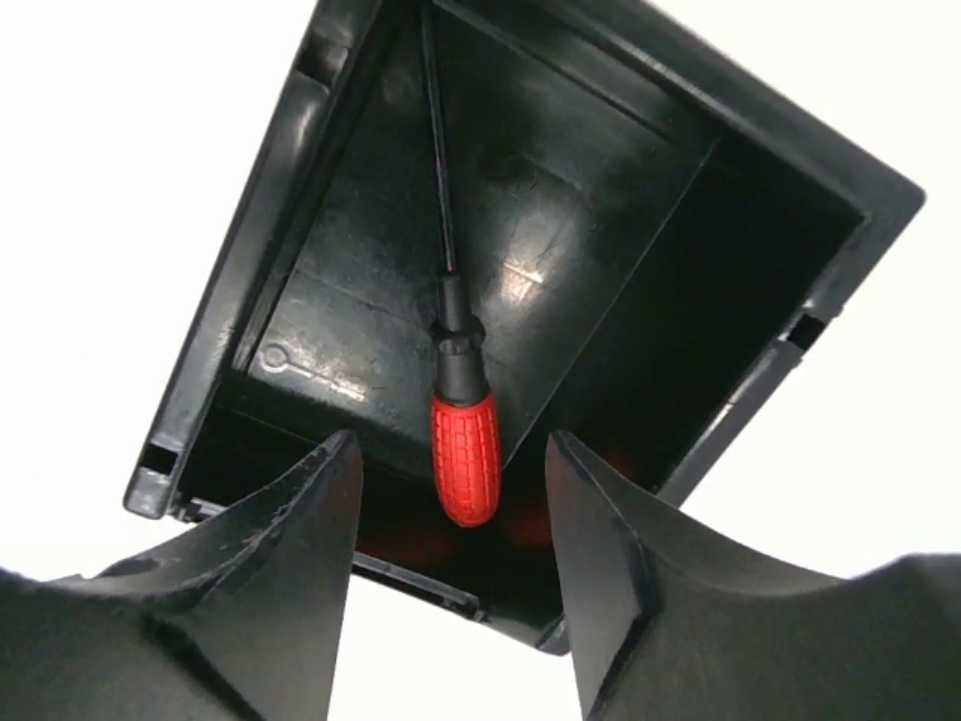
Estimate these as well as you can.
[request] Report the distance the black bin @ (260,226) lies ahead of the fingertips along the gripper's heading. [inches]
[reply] 0.6 in.
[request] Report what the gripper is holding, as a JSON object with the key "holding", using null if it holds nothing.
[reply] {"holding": null}
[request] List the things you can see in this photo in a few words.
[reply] Screwdriver, black bin, two gripper fingers, white surface
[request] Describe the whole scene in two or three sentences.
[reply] A screwdriver with a red and black handle and a thin dark shaft lies in a black plastic bin on a bright white surface. Two dark gripper fingers reach in from the bottom of the view, open on either side of the handle's red end.
